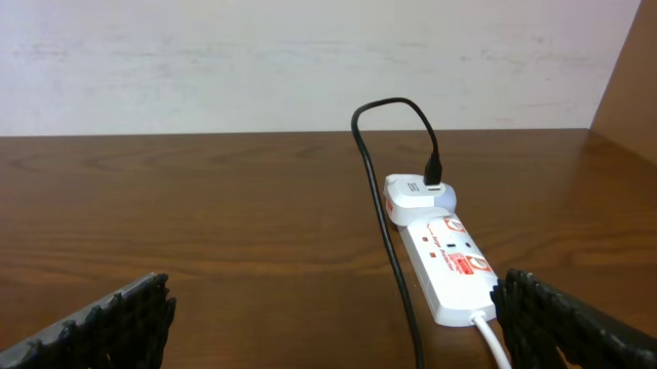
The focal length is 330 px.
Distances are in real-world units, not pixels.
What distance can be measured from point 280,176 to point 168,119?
0.864 ft

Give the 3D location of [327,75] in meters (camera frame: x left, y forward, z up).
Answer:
(-0.004, 0.569, 0.184)

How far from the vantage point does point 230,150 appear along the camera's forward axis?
21.73 inches

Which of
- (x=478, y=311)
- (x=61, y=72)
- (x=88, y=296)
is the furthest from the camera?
(x=61, y=72)

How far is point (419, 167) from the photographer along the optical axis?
19.43 inches

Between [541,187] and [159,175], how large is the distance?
540 millimetres

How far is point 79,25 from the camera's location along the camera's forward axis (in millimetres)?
501

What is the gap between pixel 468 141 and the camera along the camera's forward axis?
0.58 m

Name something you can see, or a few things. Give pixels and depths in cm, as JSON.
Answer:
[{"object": "white adapter", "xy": [416, 193], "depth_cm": 36.4}, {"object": "brown panel", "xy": [631, 93], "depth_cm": 55.4}, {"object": "pale wall", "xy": [206, 62], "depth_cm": 54.3}]

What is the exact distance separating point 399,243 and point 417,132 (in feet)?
1.02

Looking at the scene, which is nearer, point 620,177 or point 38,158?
point 620,177

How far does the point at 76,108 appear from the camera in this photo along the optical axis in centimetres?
56.4

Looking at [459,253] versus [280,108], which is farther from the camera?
[280,108]

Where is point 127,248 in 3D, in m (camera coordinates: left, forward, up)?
(0.209, 0.349, -0.069)

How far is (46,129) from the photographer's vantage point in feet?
1.90

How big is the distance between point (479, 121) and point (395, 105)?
168mm

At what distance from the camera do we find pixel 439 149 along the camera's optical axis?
0.56 metres

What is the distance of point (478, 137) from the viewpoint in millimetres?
596
